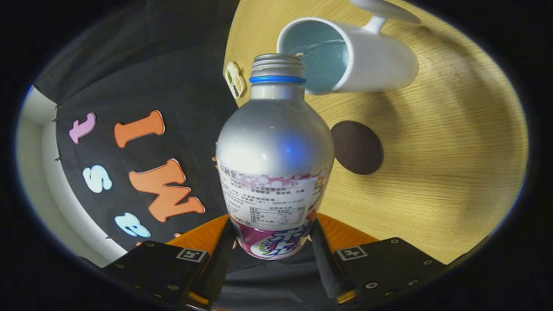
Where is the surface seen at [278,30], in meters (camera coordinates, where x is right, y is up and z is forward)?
(0.007, 0.226, 0.212)

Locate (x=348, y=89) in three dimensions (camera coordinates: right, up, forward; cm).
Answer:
(4.9, 5.0, 10.4)

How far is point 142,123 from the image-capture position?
521mm

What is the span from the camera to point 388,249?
0.066 metres

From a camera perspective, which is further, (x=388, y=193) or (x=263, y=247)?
(x=388, y=193)

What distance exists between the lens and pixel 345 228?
10.7 centimetres

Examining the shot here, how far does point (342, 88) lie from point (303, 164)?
65 millimetres

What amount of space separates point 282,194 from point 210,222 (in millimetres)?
74

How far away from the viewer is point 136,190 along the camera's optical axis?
1.762 feet

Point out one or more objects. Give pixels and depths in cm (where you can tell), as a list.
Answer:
- silver metal bottle [274,160]: 7.5 cm
- white cup [373,61]: 8.0 cm
- dark round coaster [356,147]: 19.6 cm
- wooden table [445,158]

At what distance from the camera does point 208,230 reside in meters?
0.106

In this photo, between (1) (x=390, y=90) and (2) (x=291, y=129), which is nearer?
(2) (x=291, y=129)

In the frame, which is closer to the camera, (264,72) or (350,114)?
(264,72)

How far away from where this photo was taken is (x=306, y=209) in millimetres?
95

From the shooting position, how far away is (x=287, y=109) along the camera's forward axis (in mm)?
81

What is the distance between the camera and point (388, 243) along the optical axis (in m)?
0.072

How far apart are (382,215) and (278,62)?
244 mm

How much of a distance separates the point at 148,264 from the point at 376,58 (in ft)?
0.587
